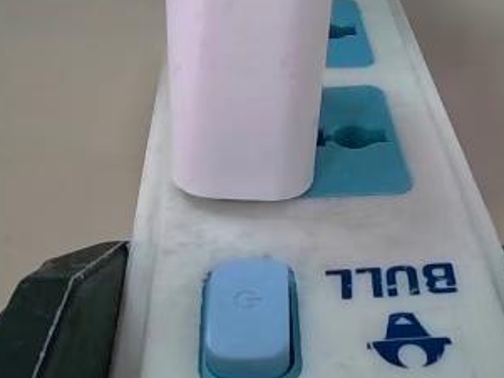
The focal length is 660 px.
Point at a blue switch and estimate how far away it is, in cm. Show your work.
Position in the image: (248, 295)
Opposite edges: (203, 321), (293, 321)
Size in pixels = 293 − 203 = 90 px
Physical size ≈ 1.1 cm
Distance = focal length × physical size / size in pixels = 660 × 1.1 / 90 = 8.1 cm
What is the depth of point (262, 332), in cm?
8.0
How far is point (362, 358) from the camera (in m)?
0.081
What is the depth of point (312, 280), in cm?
9.0
